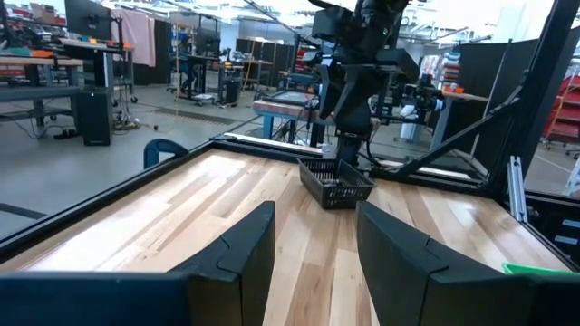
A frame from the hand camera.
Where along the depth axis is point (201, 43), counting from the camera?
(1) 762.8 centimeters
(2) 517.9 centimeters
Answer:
2
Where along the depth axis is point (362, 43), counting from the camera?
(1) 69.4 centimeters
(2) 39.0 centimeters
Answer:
2
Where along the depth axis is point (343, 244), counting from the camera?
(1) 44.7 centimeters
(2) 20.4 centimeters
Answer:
1
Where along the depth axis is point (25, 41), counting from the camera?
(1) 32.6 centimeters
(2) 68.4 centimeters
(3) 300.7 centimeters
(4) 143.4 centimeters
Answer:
3
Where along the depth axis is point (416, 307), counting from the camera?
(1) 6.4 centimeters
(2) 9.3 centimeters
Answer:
1
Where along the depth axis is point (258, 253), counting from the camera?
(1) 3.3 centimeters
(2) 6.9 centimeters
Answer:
2
